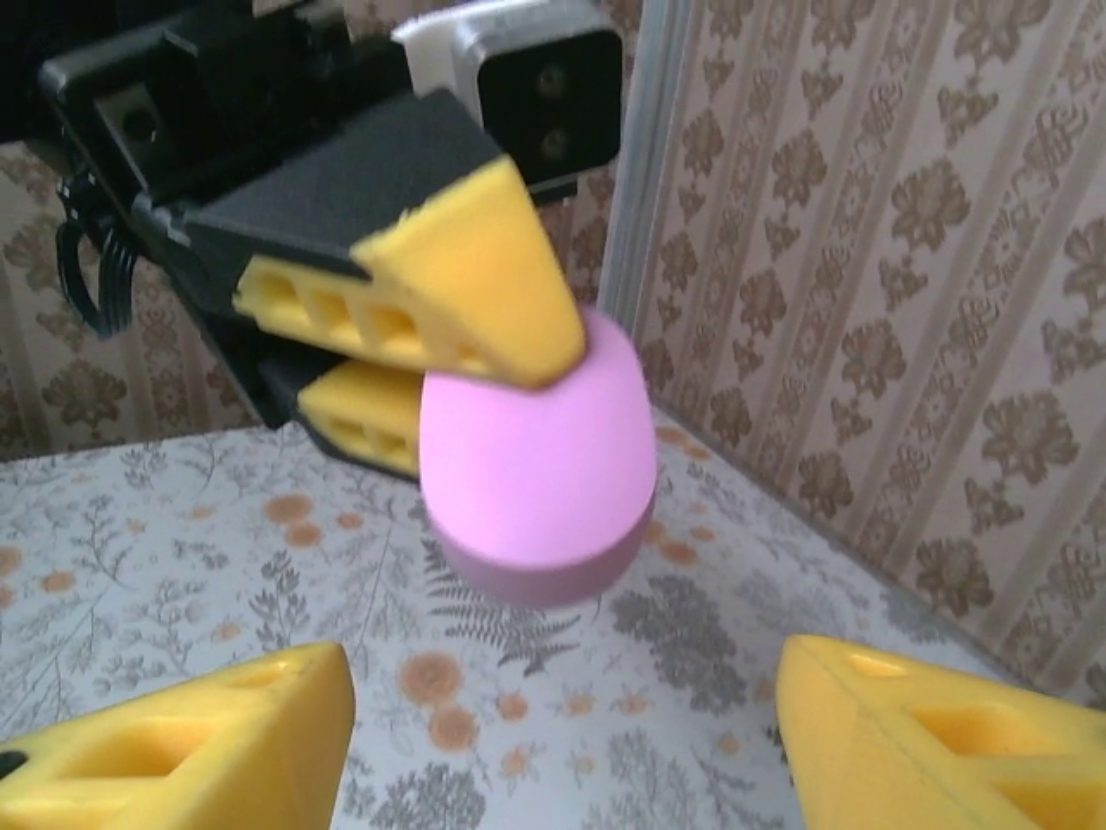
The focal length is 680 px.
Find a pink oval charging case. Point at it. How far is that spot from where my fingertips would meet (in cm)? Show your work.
Where the fingertips would meet: at (566, 671), depth ~ 9.3 cm
Pink oval charging case: at (540, 479), depth ~ 10.5 cm
Ahead = object depth - fingertip depth = 10.5 - 9.3 = 1.2 cm
Right of the fingertips ~ -0.4 cm
Down from the fingertips ~ -2.6 cm
Total distance = sqrt(ahead**2 + right**2 + down**2) = sqrt(1.2**2 + (-0.4)**2 + (-2.6)**2) = 2.9 cm
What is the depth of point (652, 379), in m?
0.893
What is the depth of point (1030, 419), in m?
0.495
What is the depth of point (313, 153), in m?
0.124
